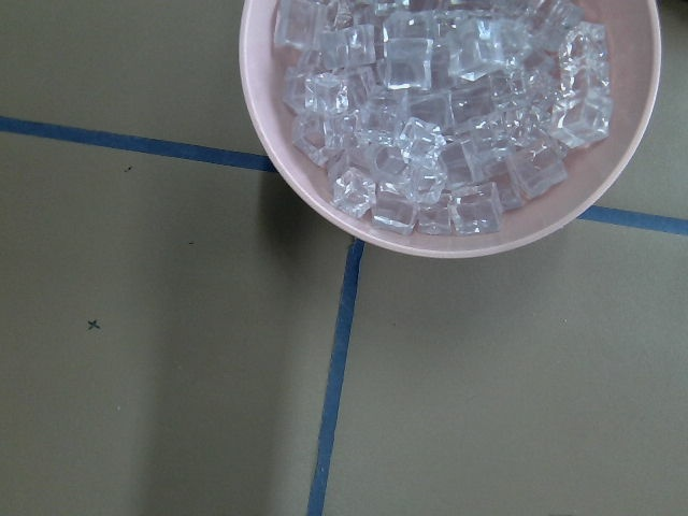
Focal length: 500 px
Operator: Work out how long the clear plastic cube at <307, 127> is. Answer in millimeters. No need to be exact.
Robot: Approximately 30 mm.
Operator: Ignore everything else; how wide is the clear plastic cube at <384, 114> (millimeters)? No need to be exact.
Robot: Approximately 26 mm.
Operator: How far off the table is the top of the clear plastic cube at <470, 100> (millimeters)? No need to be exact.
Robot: Approximately 67 mm.
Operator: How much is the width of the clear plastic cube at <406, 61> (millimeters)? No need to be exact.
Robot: Approximately 25 mm.
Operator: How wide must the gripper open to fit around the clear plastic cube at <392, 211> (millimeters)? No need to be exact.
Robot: Approximately 25 mm.
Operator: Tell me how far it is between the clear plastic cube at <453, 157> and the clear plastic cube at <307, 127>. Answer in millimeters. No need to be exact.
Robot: Approximately 84 mm.
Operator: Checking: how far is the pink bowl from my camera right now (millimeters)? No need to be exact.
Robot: Approximately 258 mm.
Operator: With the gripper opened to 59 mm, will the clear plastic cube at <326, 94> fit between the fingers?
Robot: Yes.
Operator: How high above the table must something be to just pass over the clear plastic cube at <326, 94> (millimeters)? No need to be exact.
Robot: Approximately 63 mm.
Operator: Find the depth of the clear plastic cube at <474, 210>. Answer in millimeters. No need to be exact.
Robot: Approximately 283 mm.
